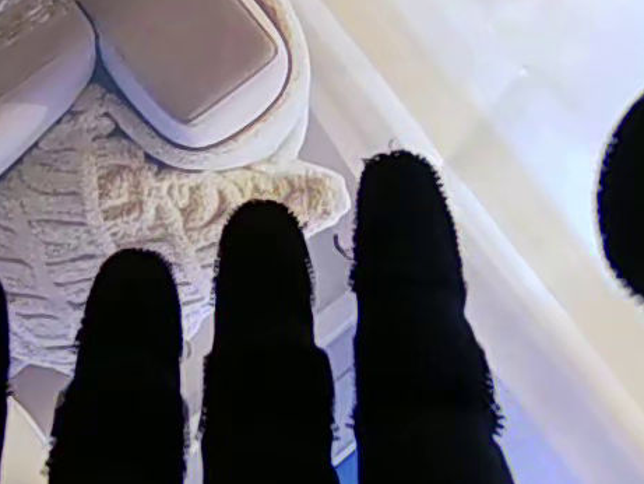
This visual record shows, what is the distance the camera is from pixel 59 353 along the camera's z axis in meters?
0.444

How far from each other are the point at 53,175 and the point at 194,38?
0.123m

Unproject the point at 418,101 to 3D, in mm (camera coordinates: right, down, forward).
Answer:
(59, -89, 490)

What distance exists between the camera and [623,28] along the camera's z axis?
52.0cm

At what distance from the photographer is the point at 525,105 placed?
1.642 feet

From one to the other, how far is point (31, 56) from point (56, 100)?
0.099 ft

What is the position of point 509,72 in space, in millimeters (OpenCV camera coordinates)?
(118, -109, 502)

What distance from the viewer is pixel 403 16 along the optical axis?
49.6 centimetres

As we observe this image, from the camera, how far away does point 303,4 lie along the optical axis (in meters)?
0.486

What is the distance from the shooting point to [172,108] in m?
0.462

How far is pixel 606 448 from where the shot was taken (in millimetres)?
485

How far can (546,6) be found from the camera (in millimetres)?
513

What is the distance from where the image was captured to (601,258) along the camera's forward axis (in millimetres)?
494

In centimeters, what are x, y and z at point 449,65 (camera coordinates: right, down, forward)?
(7.9, -11.4, 49.6)

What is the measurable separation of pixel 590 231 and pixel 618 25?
0.140 m
